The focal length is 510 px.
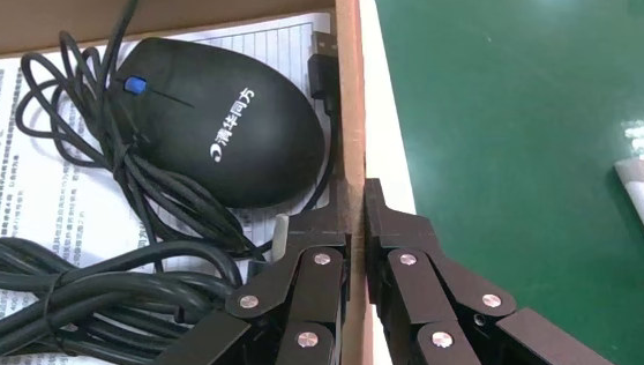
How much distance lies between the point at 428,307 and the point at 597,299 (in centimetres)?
85.9

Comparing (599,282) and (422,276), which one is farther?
(599,282)

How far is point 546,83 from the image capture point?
39.92 inches

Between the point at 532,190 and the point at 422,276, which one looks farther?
the point at 532,190

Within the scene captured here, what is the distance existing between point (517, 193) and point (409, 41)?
0.408m

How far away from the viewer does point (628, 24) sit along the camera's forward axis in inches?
41.73

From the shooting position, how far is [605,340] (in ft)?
2.582

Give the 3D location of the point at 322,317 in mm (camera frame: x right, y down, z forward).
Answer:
(0, 25, 94)

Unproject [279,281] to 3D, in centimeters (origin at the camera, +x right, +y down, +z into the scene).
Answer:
(-0.9, 2.1, 10.7)

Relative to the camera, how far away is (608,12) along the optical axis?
3.538 feet

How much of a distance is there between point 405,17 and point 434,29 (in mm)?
70

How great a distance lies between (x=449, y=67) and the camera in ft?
3.452

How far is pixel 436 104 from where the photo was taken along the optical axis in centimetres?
101.6

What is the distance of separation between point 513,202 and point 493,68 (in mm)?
304

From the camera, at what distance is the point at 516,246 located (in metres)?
0.870

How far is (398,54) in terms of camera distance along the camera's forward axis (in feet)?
3.539

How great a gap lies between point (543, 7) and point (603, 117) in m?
0.295

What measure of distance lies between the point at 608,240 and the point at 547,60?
39.7 centimetres

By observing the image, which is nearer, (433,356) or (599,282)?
(433,356)

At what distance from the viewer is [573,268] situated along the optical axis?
0.845 m

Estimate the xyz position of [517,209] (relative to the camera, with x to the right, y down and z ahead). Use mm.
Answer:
(353, 49, 902)
